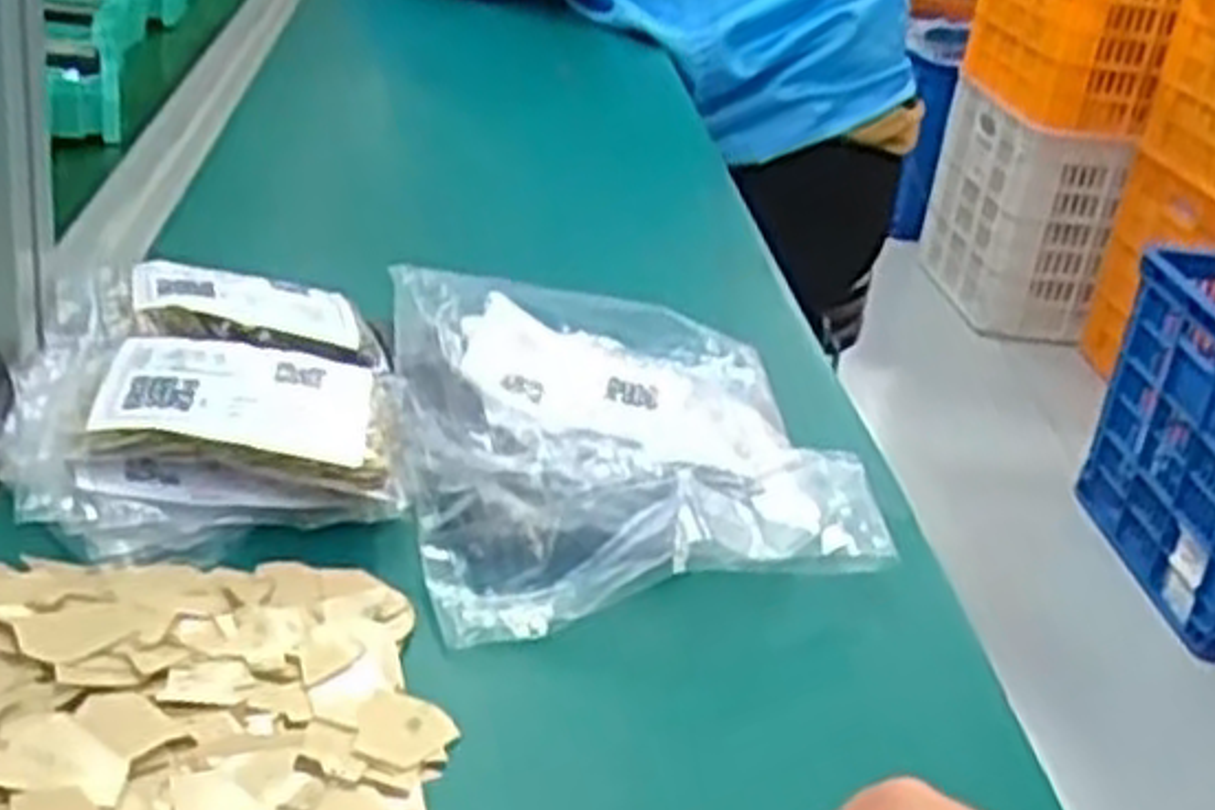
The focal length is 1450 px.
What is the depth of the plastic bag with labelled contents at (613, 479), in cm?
51.8
